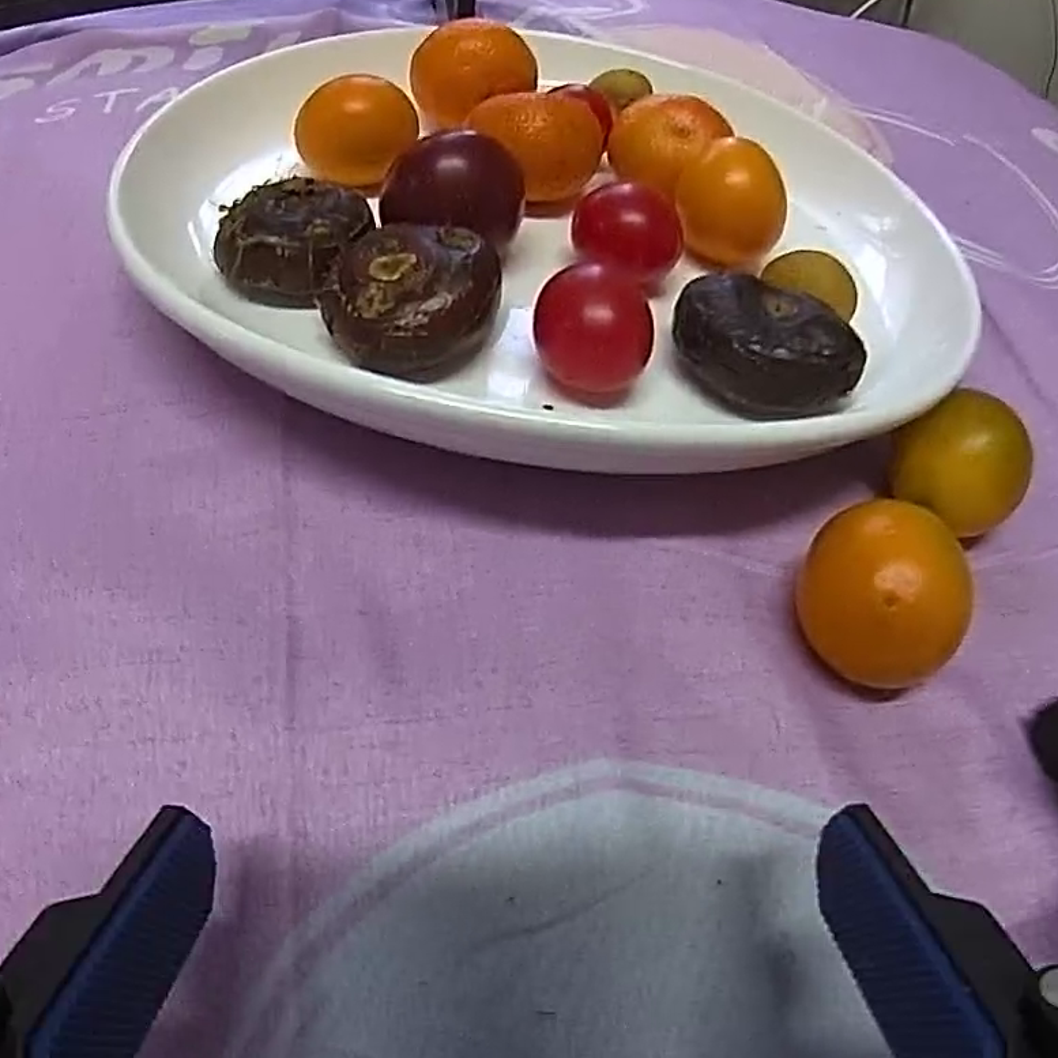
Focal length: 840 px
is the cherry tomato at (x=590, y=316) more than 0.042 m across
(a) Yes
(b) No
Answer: b
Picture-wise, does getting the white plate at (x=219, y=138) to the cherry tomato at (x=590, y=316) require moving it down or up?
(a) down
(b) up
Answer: a
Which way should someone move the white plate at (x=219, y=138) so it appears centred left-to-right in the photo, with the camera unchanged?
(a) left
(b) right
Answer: b
